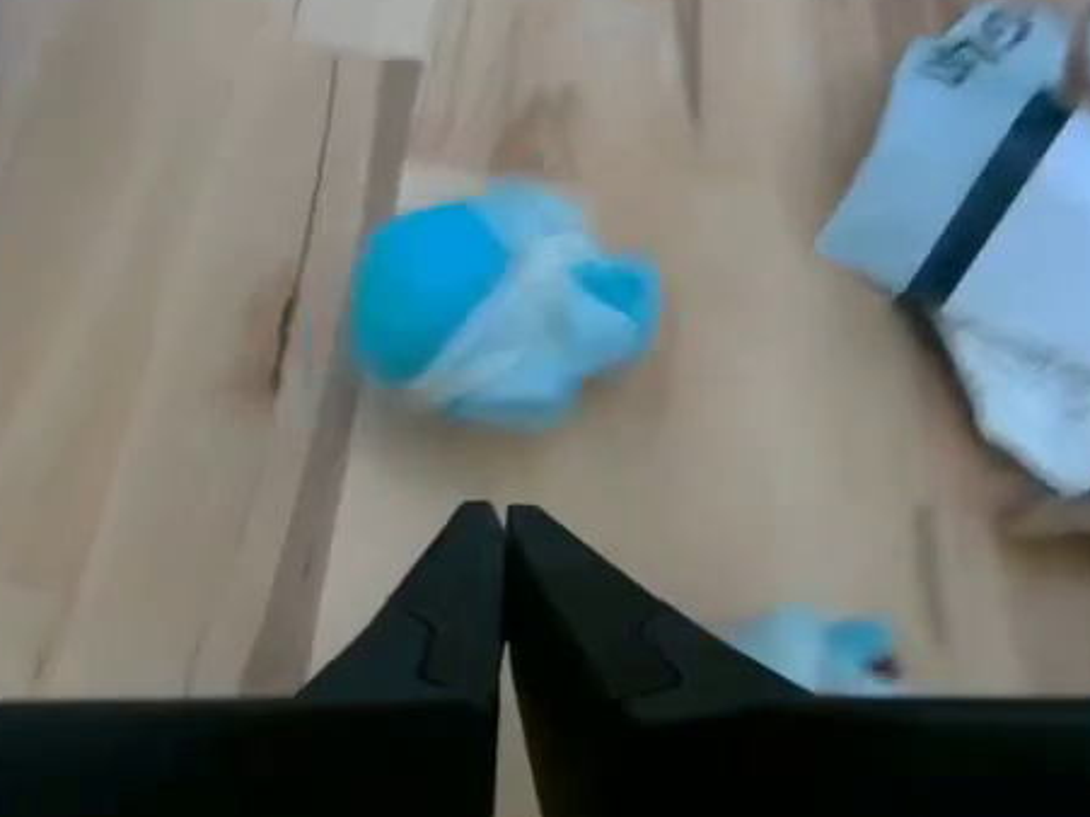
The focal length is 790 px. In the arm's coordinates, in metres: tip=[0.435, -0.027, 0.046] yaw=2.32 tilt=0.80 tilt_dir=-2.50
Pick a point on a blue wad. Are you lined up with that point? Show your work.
Blue wad: pixel (491, 308)
Spot straight below the gripper: (467, 603)
Error right in the picture ≈ 0.001 m
Error up in the picture ≈ 0.045 m
Picture right, in the arm's axes = (cos(yaw), sin(yaw)) = (cos(2.32), sin(2.32)) = (-0.681, 0.732)
Picture up, in the arm's axes = (-sin(yaw), cos(yaw)) = (-0.732, -0.681)
Move = error right × picture right + error up × picture up = 0.001 × (-0.681, 0.732) + 0.045 × (-0.732, -0.681) = (-0.034, -0.030) m
Target = tip + move = (0.435, -0.027) + (-0.034, -0.030) = (0.401, -0.057) m
Distance to move = √((-0.034)² + (-0.030)²) = 0.045 m
Lined up (within 0.02 m)? 0.045 ≥ 0.02, so no
